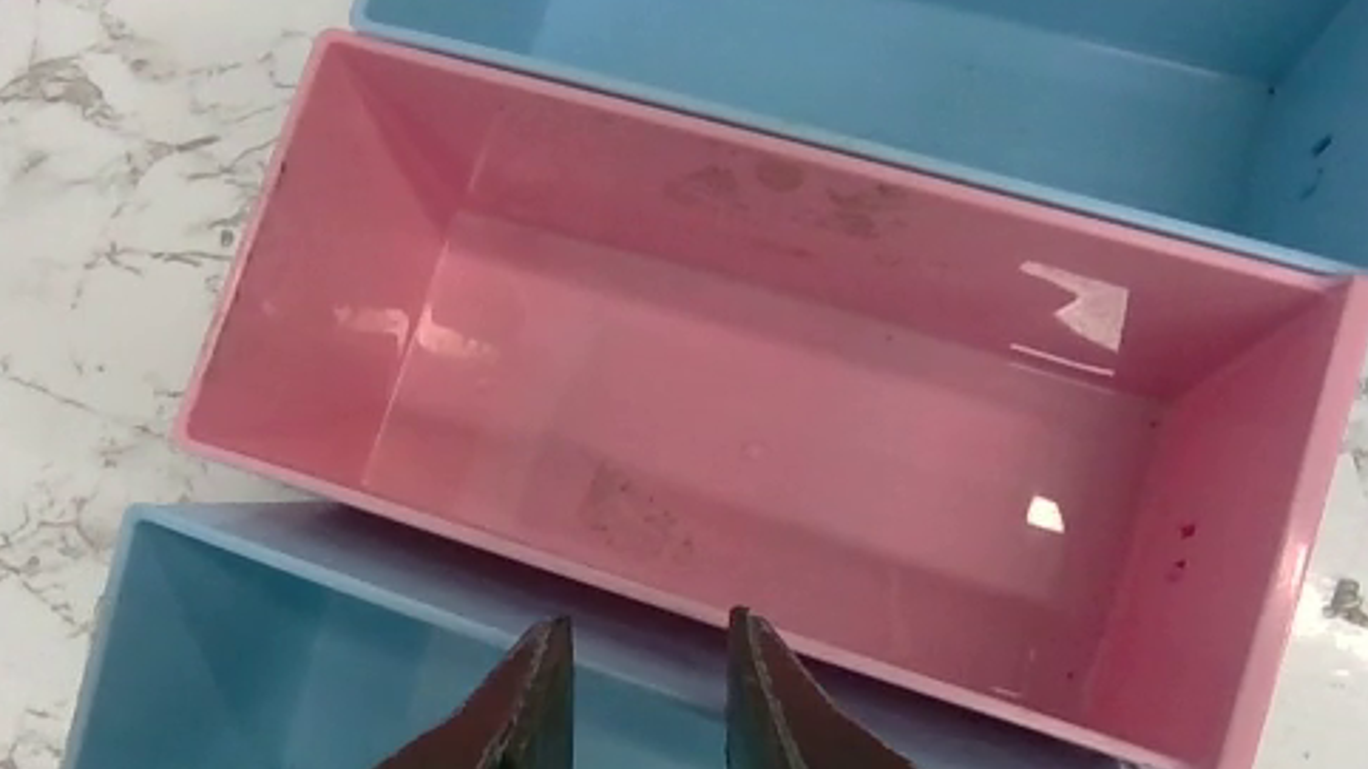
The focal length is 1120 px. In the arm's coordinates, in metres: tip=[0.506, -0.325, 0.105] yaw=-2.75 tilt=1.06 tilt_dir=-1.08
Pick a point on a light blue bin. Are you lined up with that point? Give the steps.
Light blue bin: pixel (1207, 32)
Spot straight below the gripper: (677, 652)
Error right in the picture ≈ 0.101 m
Error up in the picture ≈ 0.123 m
Picture right, in the arm's axes = (cos(yaw), sin(yaw)) = (cos(-2.75), sin(-2.75)) = (-0.924, -0.382)
Picture up, in the arm's axes = (-sin(yaw), cos(yaw)) = (0.382, -0.924)
Move = error right × picture right + error up × picture up = 0.101 × (-0.924, -0.382) + 0.123 × (0.382, -0.924) = (-0.046, -0.152) m
Target = tip + move = (0.506, -0.325) + (-0.046, -0.152) = (0.460, -0.477) m
Length of the move = √((-0.046)² + (-0.152)²) = 0.159 m
Lined up (within 0.02 m)? 0.159 ≥ 0.02, so no
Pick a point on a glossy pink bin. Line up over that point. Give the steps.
Glossy pink bin: pixel (1006, 446)
Spot straight below the gripper: (677, 652)
Error right in the picture ≈ 0.058 m
Error up in the picture ≈ 0.043 m
Picture right, in the arm's axes = (cos(yaw), sin(yaw)) = (cos(-2.75), sin(-2.75)) = (-0.924, -0.382)
Picture up, in the arm's axes = (-sin(yaw), cos(yaw)) = (0.382, -0.924)
Move = error right × picture right + error up × picture up = 0.058 × (-0.924, -0.382) + 0.043 × (0.382, -0.924) = (-0.037, -0.062) m
Target = tip + move = (0.506, -0.325) + (-0.037, -0.062) = (0.469, -0.387) m
Length of the move = √((-0.037)² + (-0.062)²) = 0.072 m
Already lined up (within 0.02 m)? 0.072 ≥ 0.02, so no
